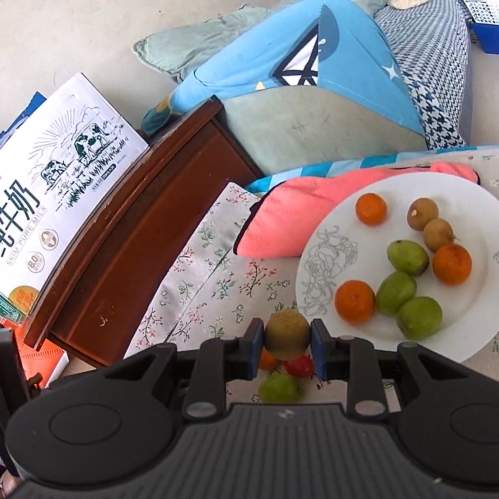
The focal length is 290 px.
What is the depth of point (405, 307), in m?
0.185
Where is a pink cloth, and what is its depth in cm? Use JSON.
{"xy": [283, 220], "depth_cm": 34.2}
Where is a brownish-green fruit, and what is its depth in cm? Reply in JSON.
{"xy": [399, 288], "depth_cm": 19.7}
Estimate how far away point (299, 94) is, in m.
0.355
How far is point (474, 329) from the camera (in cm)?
16.2
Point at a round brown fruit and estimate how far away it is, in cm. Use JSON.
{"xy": [424, 210], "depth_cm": 22.1}
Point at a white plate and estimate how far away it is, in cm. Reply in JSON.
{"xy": [343, 250], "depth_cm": 27.8}
